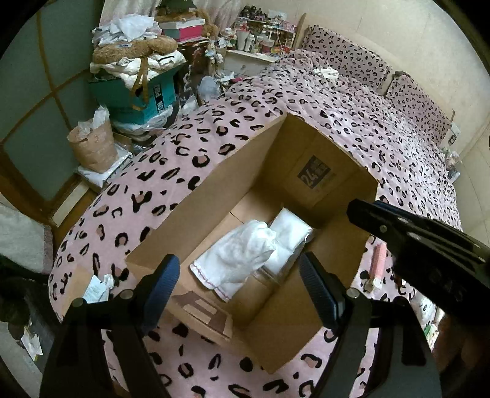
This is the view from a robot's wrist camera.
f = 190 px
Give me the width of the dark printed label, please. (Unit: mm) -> 32 millimeters
